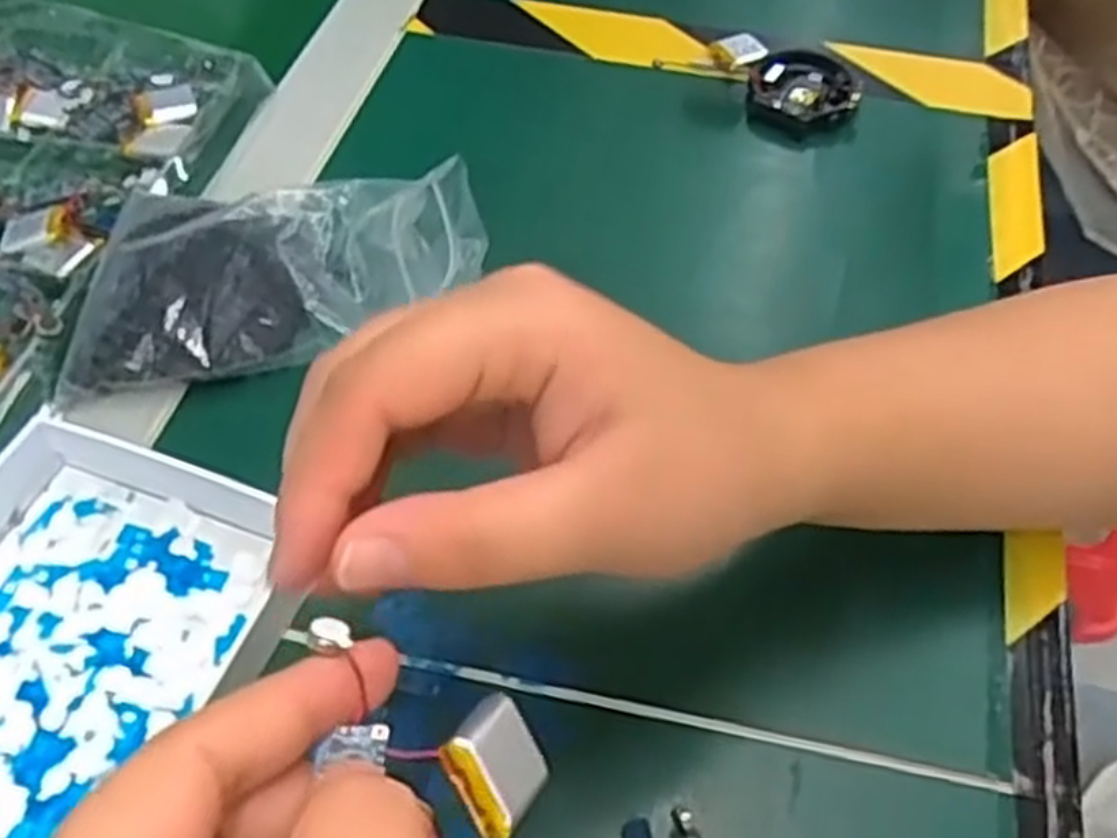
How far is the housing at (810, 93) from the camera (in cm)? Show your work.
Edge pixels: (746, 93), (861, 93)
Actual size ≈ 5.3 cm
Size in the image = 861 - 746 = 115 px
Focal length ≈ 1040 px
Depth = focal length · actual size / size in the image = 1040 · 5.3 / 115 = 47.9 cm
